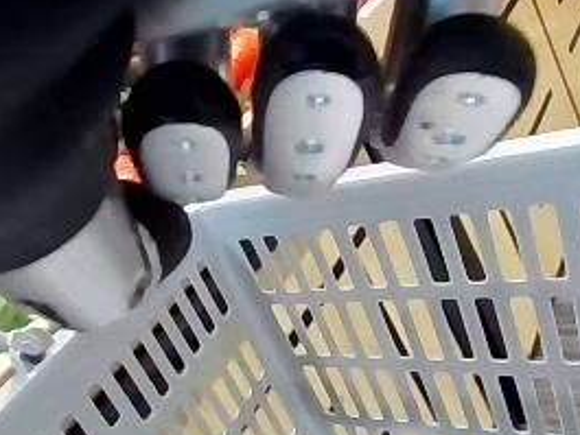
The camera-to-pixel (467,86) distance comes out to 4in.
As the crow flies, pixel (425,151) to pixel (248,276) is 9in.
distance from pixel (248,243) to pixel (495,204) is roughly 5in
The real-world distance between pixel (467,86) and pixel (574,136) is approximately 6in.
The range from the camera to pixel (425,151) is 4in.
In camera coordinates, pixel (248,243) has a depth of 13in.
